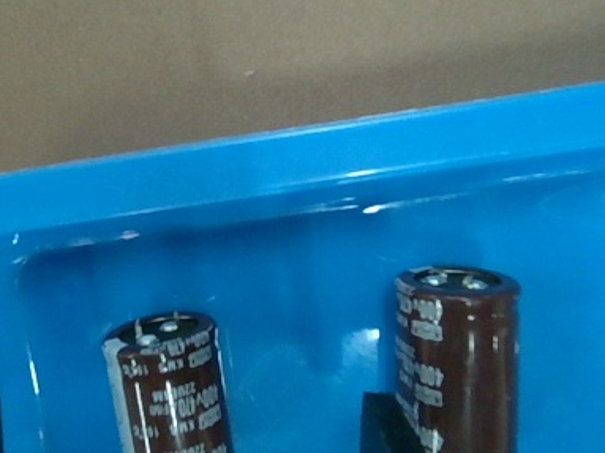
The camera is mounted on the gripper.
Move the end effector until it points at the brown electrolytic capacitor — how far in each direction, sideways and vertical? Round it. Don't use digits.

left by zero centimetres, up by one centimetre

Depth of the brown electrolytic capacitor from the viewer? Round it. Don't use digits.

fifteen centimetres

